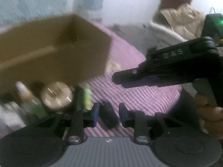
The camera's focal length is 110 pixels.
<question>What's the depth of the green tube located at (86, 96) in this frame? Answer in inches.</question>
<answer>roughly 9.8 inches</answer>
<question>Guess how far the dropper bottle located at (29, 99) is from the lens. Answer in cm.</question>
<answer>roughly 15.5 centimeters</answer>
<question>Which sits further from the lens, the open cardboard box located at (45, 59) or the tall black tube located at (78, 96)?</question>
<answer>the tall black tube</answer>
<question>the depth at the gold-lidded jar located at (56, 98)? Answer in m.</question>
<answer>roughly 0.199 meters</answer>
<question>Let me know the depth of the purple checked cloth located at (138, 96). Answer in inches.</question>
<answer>roughly 11.5 inches</answer>
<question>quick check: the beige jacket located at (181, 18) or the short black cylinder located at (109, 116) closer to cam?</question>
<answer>the short black cylinder</answer>
